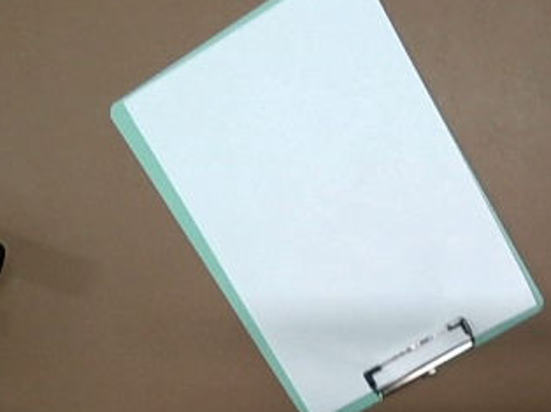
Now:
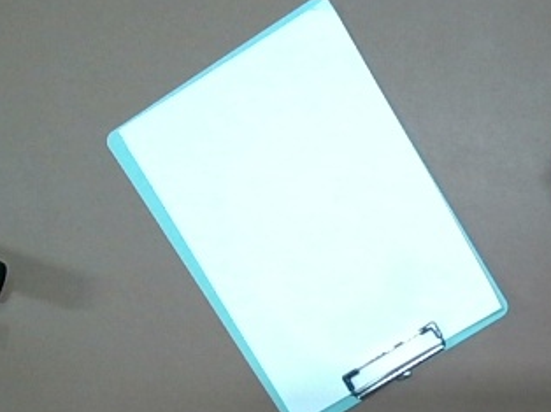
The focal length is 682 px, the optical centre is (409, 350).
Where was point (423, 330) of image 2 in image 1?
[452, 326]
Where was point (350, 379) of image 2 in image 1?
[371, 376]
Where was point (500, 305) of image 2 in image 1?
[535, 301]
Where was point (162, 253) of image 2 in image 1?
[171, 236]
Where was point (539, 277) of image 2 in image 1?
out of view
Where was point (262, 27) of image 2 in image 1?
out of view
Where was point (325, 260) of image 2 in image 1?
[347, 247]
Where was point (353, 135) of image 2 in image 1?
[380, 111]
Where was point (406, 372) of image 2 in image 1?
[432, 370]
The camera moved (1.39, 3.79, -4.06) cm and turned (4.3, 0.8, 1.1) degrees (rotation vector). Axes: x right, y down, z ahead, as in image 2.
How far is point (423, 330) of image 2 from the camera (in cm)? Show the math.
Match in image 1: (452, 326)
Lens distortion: small
Corrected for the turn = (452, 326) rotated by (-4.3, -0.8, -1.1) degrees = (442, 376)
Disparity in y = 376 - 330 = 46 px
Pixels from centre = 376 - 350 = 26 px
Depth = (focal length * move down - pixels from centre * move ahead) / disparity = (682 * 3.79 - 26 * (-4.06)) / 46 = (2584.78 - (-105.56)) / 46 = 2690.34 / 46 = 58.5 cm
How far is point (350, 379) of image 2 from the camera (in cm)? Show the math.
Match in image 1: (371, 376)
Lens distortion: small
Corrected for the turn = (371, 376) rotated by (-4.3, -0.8, -1.1) degrees = (362, 428)
Disparity in y = 428 - 379 = 49 px
Pixels from centre = 428 - 350 = 78 px
Depth = (focal length * move down - pixels from centre * move ahead) / disparity = (682 * 3.79 - 78 * (-4.06)) / 49 = (2584.78 - (-316.68)) / 49 = 2901.46 / 49 = 59.2 cm
